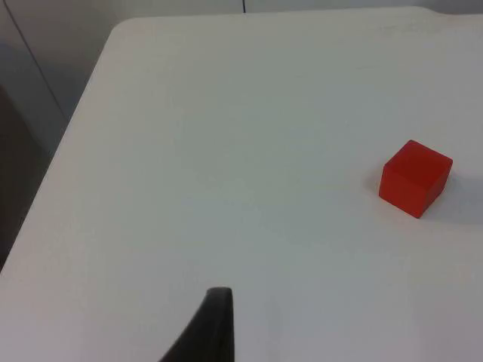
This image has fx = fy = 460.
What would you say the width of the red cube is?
2.7 inches, roughly.
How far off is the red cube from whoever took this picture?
Somewhere near 17.4 inches.
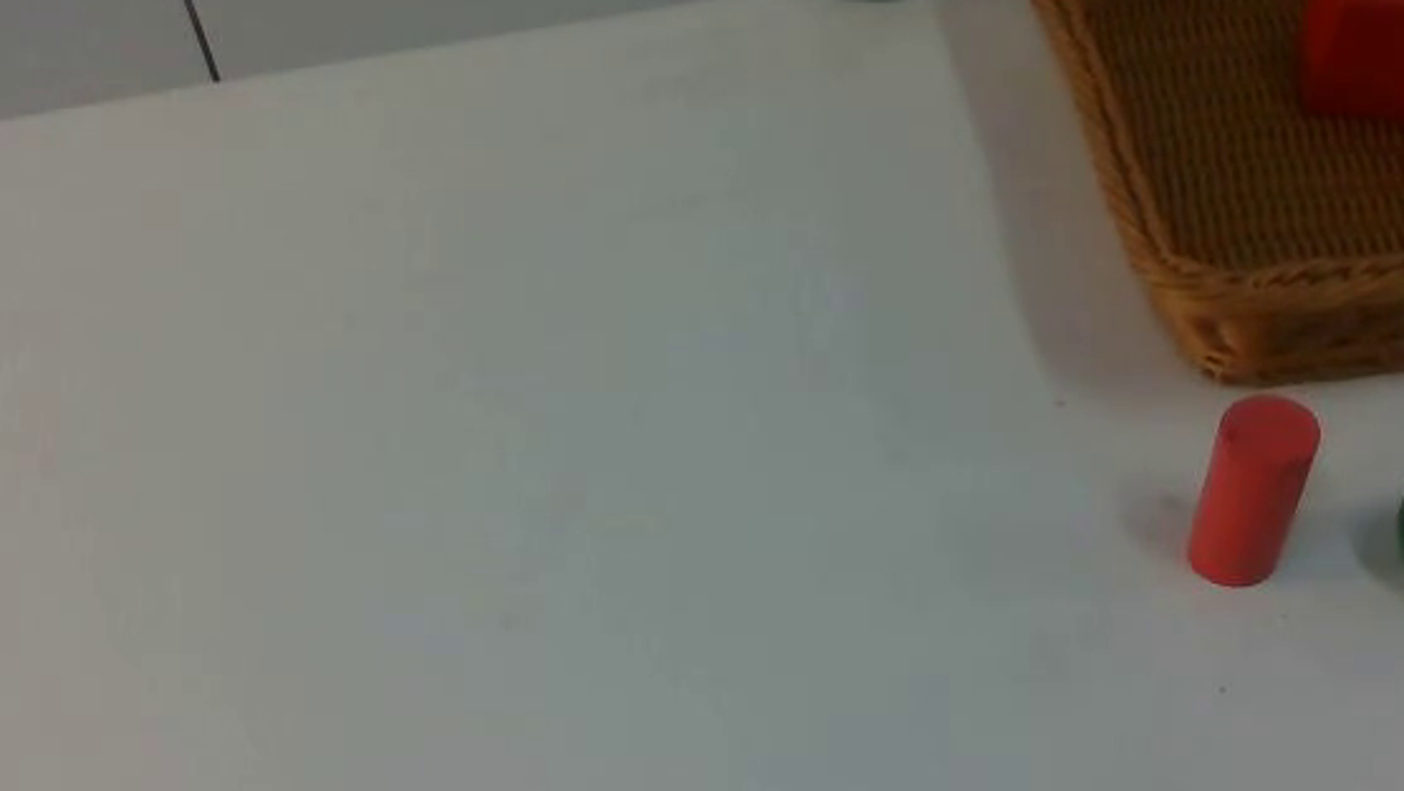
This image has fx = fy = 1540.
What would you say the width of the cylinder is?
1.1 inches, roughly.
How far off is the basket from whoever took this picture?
Somewhere near 21.0 inches.
